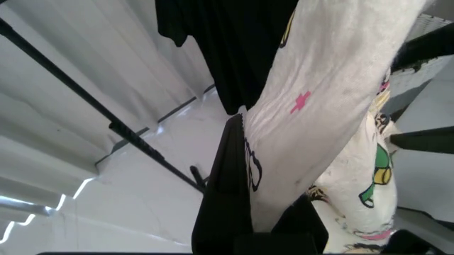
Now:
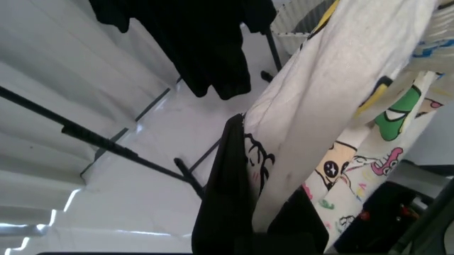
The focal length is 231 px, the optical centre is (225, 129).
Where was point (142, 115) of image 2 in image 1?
[164, 118]
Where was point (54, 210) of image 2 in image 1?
[64, 195]
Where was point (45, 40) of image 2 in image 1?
[96, 35]
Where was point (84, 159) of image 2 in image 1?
[102, 150]
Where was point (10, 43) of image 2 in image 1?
[67, 34]
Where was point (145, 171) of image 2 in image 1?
[159, 172]
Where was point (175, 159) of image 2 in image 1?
[191, 167]
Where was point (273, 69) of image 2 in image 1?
hidden
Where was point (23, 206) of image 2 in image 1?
[37, 184]
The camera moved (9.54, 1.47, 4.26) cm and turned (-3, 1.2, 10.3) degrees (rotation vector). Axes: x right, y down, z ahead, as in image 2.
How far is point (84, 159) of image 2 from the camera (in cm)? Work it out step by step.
Match in image 1: (102, 150)
Lens distortion: small
With the camera's turn undone = (102, 150) rotated by (3, -1.2, -10.3) degrees = (101, 160)
Shift in x = 101 − 84 = 17 px
Pixels from centre = 101 − 225 = -124 px
Depth = (focal length × move right − pixels from centre × move ahead) / shift = (231 × 9.54 − (-124) × 4.26) / 17 = (2203.74 − (-528.24)) / 17 = 2731.98 / 17 = 160.7 cm
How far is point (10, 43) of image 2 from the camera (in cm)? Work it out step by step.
Match in image 1: (67, 34)
Lens distortion: small
With the camera's turn undone = (67, 34) rotated by (3, -1.2, -10.3) degrees = (40, 50)
Shift in x = 40 − 10 = 30 px
Pixels from centre = 40 − 225 = -185 px
Depth = (focal length × move right − pixels from centre × move ahead) / shift = (231 × 9.54 − (-185) × 4.26) / 30 = (2203.74 − (-788.1)) / 30 = 2991.84 / 30 = 99.7 cm
